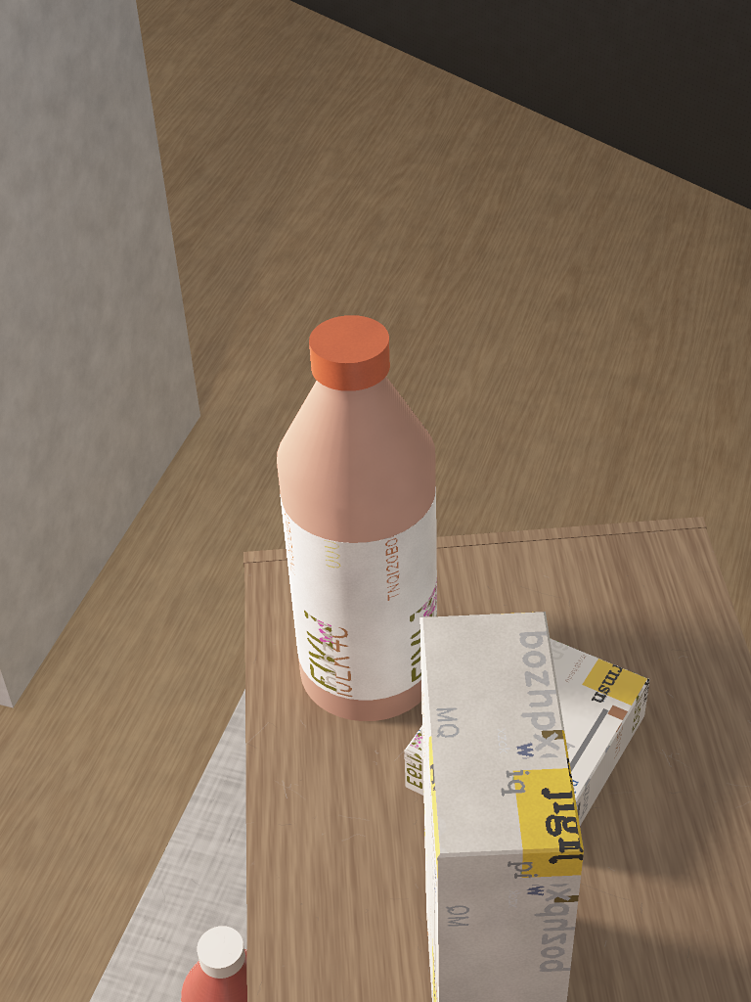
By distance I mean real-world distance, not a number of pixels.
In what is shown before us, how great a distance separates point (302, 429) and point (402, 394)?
257.3 centimetres

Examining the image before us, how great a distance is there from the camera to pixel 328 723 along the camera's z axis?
634mm

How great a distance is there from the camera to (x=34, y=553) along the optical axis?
8.097 feet

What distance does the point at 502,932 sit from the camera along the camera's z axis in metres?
0.407

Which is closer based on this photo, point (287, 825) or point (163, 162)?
point (287, 825)

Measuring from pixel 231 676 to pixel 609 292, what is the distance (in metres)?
1.421

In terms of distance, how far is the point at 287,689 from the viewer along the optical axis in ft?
2.129

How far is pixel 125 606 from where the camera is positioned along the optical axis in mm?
2675

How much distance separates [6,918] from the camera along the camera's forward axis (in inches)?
86.48

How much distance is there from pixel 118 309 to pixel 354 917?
2.157 m

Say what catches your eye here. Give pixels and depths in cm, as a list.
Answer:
- bottle (359, 527): 55.2 cm

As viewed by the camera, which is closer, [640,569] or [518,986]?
[518,986]

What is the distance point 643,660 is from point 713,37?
311.5cm

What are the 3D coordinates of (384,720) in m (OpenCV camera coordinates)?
(0.004, 0.098, 0.634)

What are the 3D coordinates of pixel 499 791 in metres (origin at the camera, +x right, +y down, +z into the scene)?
(0.035, 0.081, 0.395)

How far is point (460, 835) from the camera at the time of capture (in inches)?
15.14

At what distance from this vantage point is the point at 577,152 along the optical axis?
3858mm

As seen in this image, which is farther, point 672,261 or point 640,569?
point 672,261
